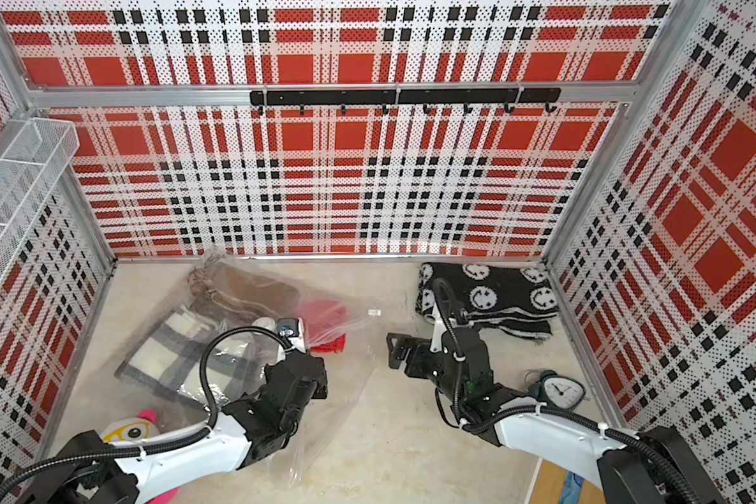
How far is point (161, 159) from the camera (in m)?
1.051
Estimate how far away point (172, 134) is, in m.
0.996
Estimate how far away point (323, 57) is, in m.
0.875
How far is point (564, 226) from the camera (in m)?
1.166
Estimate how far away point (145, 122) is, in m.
0.976
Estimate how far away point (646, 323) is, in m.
0.929
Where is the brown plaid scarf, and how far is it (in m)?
(216, 286), 1.098 m
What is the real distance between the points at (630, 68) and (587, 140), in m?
0.153
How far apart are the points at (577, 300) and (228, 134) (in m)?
0.930
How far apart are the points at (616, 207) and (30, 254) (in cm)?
124.9
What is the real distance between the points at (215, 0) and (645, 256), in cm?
94.3
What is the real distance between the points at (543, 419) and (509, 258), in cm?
77.8
